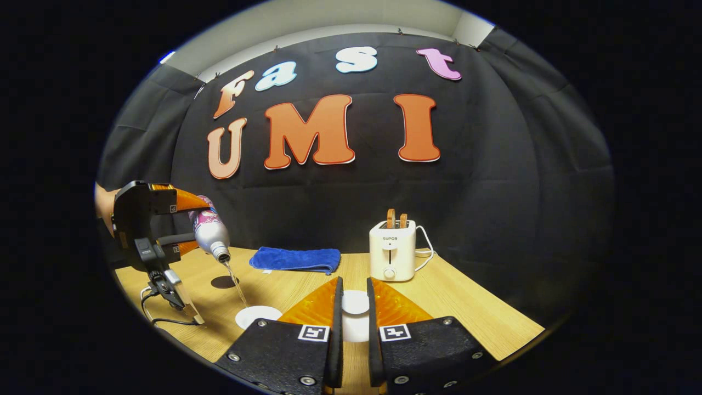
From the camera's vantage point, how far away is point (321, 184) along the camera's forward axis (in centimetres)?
62.8

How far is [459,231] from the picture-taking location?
0.58m

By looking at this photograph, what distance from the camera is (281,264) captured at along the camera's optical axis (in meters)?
0.55

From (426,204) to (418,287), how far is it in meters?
0.34

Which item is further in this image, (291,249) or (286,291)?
(291,249)

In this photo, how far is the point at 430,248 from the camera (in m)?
0.57

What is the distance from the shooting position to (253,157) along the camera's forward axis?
0.63 metres

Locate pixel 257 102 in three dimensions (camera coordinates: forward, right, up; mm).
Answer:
(606, -445, 529)

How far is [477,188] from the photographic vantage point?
1.722 ft

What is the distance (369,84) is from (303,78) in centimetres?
31.2

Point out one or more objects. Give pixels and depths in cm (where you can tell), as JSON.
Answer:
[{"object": "white lid", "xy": [355, 302]}, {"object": "toaster", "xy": [391, 255], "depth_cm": 41.2}]

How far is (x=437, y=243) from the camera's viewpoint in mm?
616

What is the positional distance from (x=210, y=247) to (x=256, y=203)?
50.1cm

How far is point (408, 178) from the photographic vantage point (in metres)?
0.59

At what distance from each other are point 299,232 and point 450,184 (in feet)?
2.04

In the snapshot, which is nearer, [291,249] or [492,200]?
[492,200]

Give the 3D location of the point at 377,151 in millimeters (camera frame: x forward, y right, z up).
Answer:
(587, 90, 200)

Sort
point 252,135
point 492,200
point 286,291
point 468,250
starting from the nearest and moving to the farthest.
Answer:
point 286,291 < point 492,200 < point 468,250 < point 252,135
